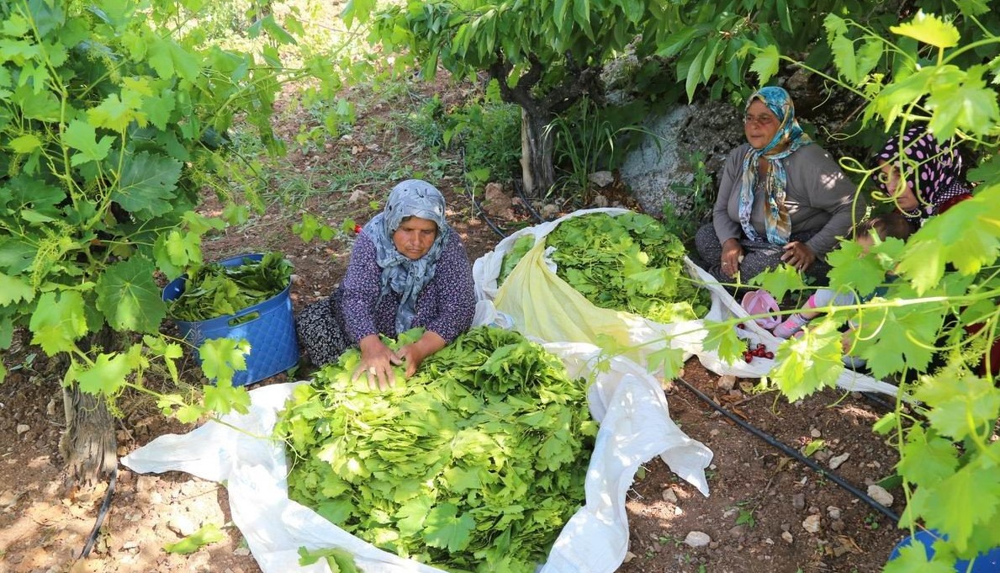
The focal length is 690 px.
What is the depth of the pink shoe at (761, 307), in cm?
370.3
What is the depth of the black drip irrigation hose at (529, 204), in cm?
505.9
